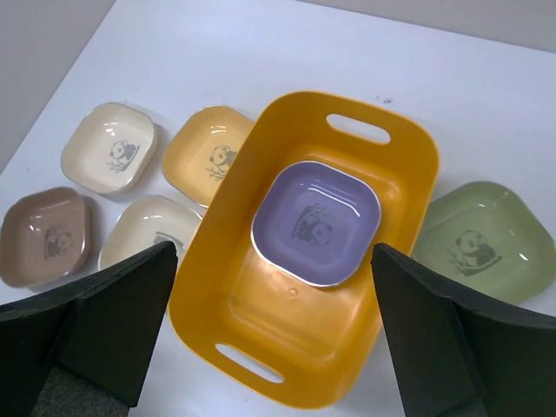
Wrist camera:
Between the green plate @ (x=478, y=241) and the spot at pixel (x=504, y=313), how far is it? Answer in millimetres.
The segment joining the spot at pixel (x=504, y=313) and the green plate @ (x=478, y=241) has a length of 401 millimetres.
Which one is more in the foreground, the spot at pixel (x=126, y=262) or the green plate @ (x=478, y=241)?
Of the spot at pixel (x=126, y=262) and the green plate @ (x=478, y=241), the one in front from the camera's view is the spot at pixel (x=126, y=262).
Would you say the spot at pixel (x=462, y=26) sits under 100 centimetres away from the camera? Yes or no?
Yes
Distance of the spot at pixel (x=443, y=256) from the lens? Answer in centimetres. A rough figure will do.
The spot at pixel (x=443, y=256) appears at a camera distance of 42 centimetres.
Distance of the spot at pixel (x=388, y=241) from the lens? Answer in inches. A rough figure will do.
The range from the camera to the spot at pixel (x=388, y=241) is 17 inches.
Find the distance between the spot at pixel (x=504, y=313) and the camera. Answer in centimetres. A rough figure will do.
Along the camera's viewing axis, the spot at pixel (x=504, y=313) is 7 centimetres out.
